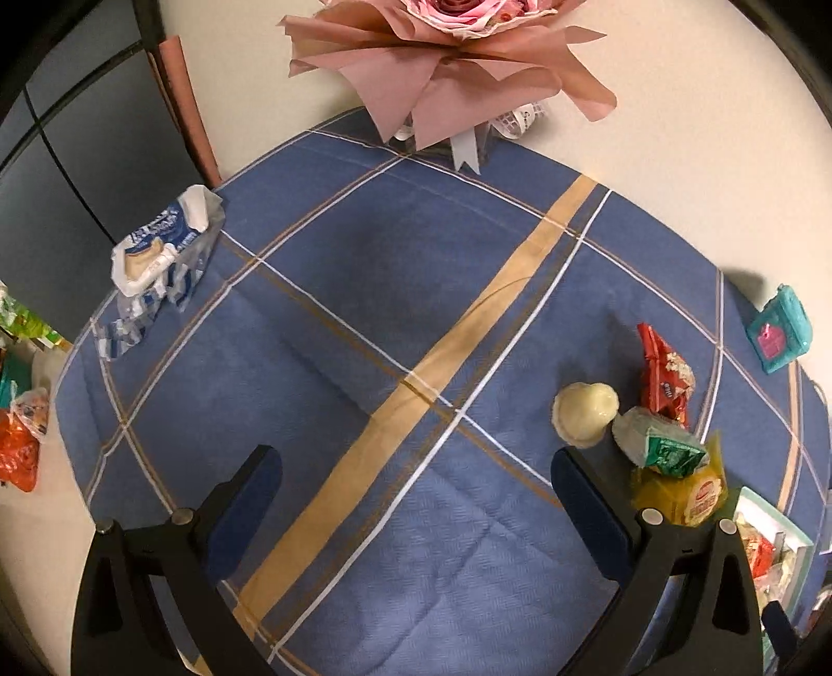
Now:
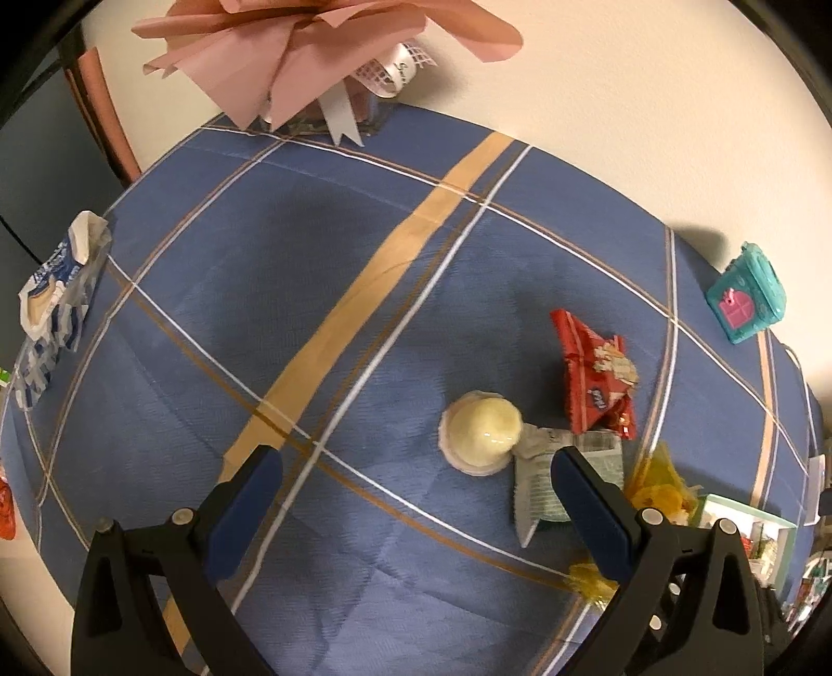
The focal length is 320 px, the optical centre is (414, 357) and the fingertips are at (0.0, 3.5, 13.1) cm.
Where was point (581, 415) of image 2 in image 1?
[656, 401]
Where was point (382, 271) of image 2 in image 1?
[508, 282]
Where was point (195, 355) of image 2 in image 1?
[338, 328]
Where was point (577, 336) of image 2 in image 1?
[655, 344]
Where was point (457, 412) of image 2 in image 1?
[567, 395]
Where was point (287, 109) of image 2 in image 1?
[434, 135]
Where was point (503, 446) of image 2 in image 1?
[605, 420]
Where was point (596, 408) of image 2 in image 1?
[666, 397]
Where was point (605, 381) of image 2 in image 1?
[673, 378]
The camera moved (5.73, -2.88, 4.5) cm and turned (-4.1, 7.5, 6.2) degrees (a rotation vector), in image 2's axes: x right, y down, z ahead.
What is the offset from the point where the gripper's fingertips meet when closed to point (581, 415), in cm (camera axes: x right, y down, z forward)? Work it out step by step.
Match in image 1: (656, 401)
Lens distortion: large, but it has little effect on this depth
Without the rotation = (656, 401) rotated by (4.1, -7.5, -6.2) degrees = (597, 353)
Parallax in y = 353 - 415 = -62 px
Pixels from centre = 353 - 357 = -4 px
Depth = (focal length * move down - pixels from centre * move ahead) / parallax = (320 * (-2.88) - (-4) * 4.5) / (-62) = (-921.6 - (-18)) / (-62) = -903.6 / (-62) = 14.6 cm
Right of the camera: about 8.5 cm
Down from the camera: about 3.0 cm
Offset = (right, down, depth) - fingertips = (8.5, 3.0, 14.6) - (0.0, 3.5, 13.1) = (8.5, -0.5, 1.5) cm
Is that point where the fingertips would close? no
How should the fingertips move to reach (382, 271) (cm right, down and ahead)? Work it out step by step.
Match in image 1: (508, 282)
Lens distortion: too large to triangulate
Depth by eye: about 20.9 cm
Right of the camera = (x - centre x) * depth / focal length = (382 - 414) * 20.9 / 320 = -2.1 cm
Down from the camera = (y - centre y) * depth / focal length = (271 - 357) * 20.9 / 320 = -5.6 cm
Offset = (right, down, depth) - fingertips = (-2.1, -5.6, 20.9) - (0.0, 3.5, 13.1) = (-2.1, -9.1, 7.8) cm
Is that point where the fingertips would close? no
